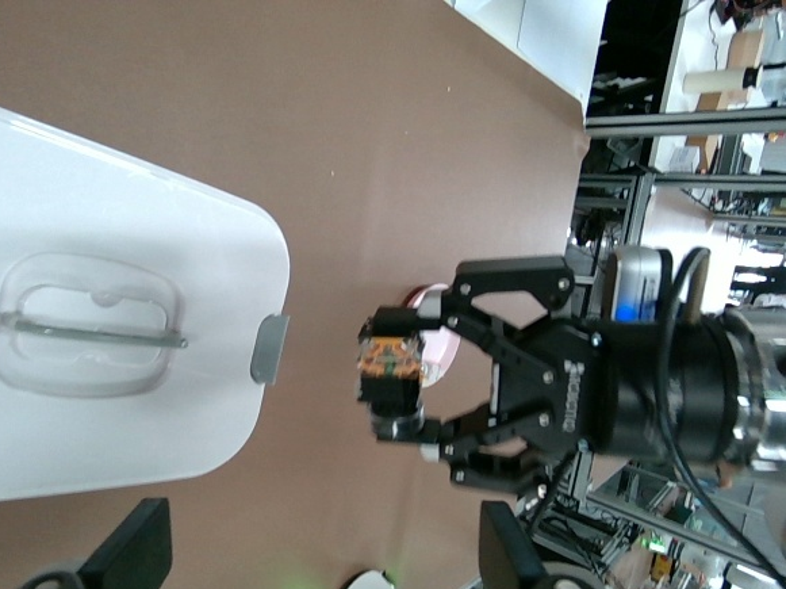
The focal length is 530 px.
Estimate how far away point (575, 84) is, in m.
1.138
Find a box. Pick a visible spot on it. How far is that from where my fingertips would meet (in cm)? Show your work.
Where the fingertips would meet: pixel (324, 529), depth: about 16.4 cm
Box: pixel (84, 178), depth: about 33.3 cm
Forward = object depth - fingertip depth = 33.3 - 16.4 = 16.9 cm
Right of the fingertips: about -16.4 cm
Down from the fingertips: about -16.0 cm
Distance = sqrt(forward^2 + right^2 + down^2) = sqrt(16.9^2 + (-16.4)^2 + (-16.0)^2) = 28.5 cm
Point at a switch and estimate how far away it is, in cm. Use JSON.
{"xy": [387, 373], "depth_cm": 28.6}
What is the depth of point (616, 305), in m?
0.274
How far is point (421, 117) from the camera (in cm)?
79.2
